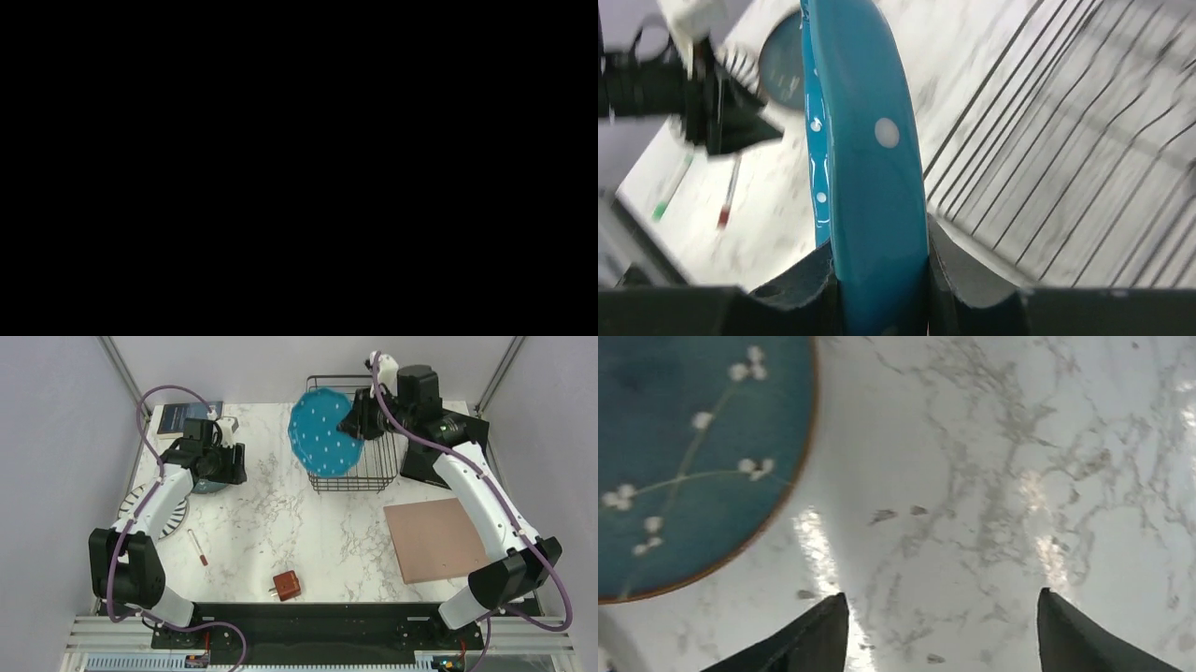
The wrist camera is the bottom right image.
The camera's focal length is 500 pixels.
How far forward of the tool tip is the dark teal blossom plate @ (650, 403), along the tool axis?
Roughly 12.8 centimeters.
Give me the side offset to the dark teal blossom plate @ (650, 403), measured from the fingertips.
14.5 centimeters to the left.
